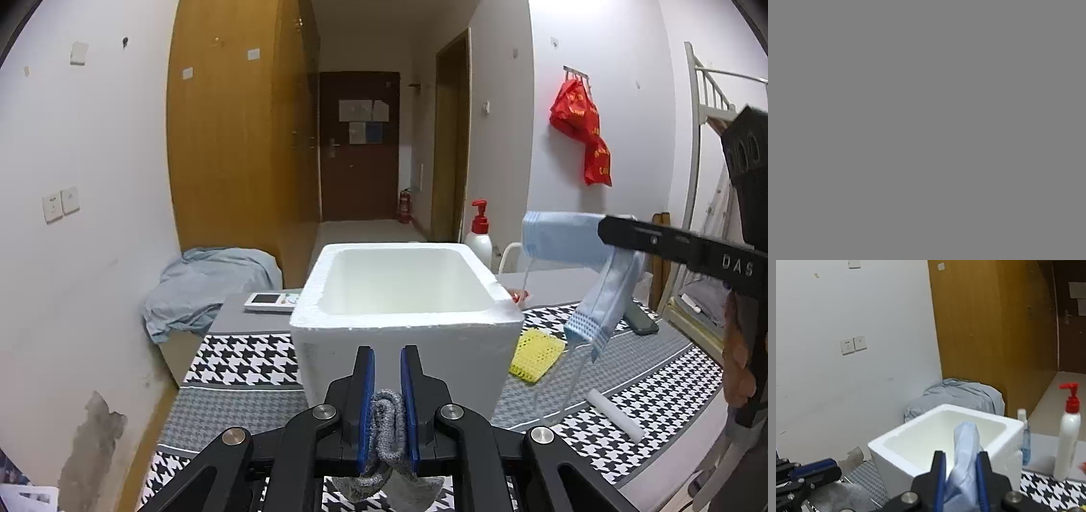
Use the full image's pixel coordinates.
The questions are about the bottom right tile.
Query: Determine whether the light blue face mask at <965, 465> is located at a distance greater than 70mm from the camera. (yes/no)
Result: yes
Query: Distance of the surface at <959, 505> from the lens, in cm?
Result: 9.2cm.
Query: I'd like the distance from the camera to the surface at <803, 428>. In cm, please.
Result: 98.5cm or so.
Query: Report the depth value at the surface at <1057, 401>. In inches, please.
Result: It's roughly 88.9in from the lens.
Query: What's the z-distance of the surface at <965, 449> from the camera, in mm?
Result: Depth: 117mm.
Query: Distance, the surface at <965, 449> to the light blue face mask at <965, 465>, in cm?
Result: It comes to 1.2cm.
